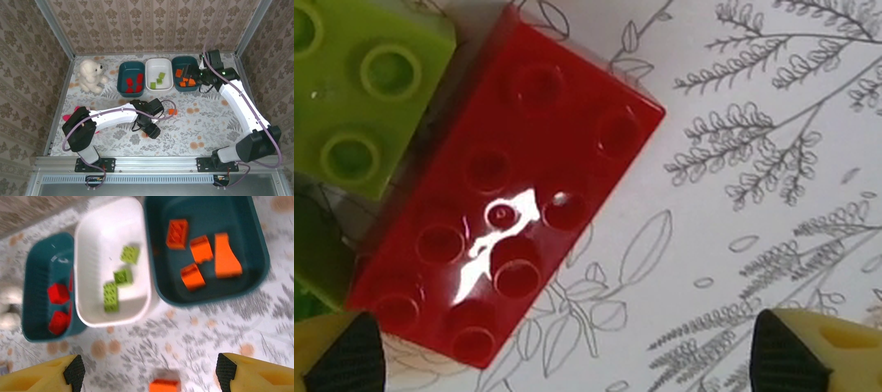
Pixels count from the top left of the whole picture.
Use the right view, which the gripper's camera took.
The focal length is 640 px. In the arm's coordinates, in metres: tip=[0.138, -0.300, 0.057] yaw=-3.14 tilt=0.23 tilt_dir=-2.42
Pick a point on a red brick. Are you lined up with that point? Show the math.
Red brick: pixel (504, 187)
Where the gripper would land: (542, 255)
Gap right in the picture ≈ -0.006 m
Gap up in the picture ≈ 0.014 m
Picture right, in the arm's axes = (cos(yaw), sin(yaw)) = (cos(-3.14), sin(-3.14)) = (-1.000, -0.002)
Picture up, in the arm's axes = (-sin(yaw), cos(yaw)) = (0.002, -1.000)
Move = gap right · picture right + gap up · picture up = -0.006 · (-1.000, -0.002) + 0.014 · (0.002, -1.000) = (0.006, -0.014) m
Target = tip + move = (0.138, -0.300) + (0.006, -0.014) = (0.144, -0.314) m
Distance to move = √(0.006² + (-0.014)²) = 0.015 m
Lined up (within 0.02 m)? 0.015 < 0.02, so yes
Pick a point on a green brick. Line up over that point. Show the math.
Green brick: pixel (329, 69)
Where the gripper would land: (542, 255)
Gap right in the picture ≈ -0.033 m
Gap up in the picture ≈ 0.036 m
Picture right, in the arm's axes = (cos(yaw), sin(yaw)) = (cos(-3.14), sin(-3.14)) = (-1.000, -0.002)
Picture up, in the arm's axes = (-sin(yaw), cos(yaw)) = (0.002, -1.000)
Move = gap right · picture right + gap up · picture up = -0.033 · (-1.000, -0.002) + 0.036 · (0.002, -1.000) = (0.033, -0.036) m
Target = tip + move = (0.138, -0.300) + (0.033, -0.036) = (0.171, -0.336) m
Distance to move = √(0.033² + (-0.036)²) = 0.049 m
Lined up before the move (within 0.02 m)? 0.049 ≥ 0.02, so no
